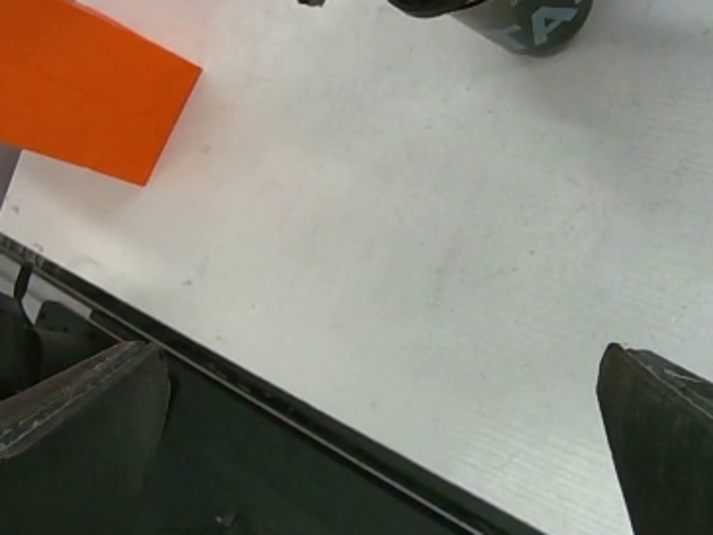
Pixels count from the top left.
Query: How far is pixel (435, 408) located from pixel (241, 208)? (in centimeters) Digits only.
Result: 22.2
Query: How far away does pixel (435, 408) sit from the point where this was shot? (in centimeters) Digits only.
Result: 44.2
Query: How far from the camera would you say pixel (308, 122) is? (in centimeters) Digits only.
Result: 54.6
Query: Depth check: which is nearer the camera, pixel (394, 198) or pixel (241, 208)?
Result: pixel (394, 198)
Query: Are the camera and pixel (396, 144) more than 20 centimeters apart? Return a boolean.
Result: True
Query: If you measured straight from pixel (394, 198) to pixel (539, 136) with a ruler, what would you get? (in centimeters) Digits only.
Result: 10.2
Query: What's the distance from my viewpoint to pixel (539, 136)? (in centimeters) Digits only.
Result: 42.9
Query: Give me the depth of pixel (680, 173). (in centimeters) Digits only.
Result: 37.6
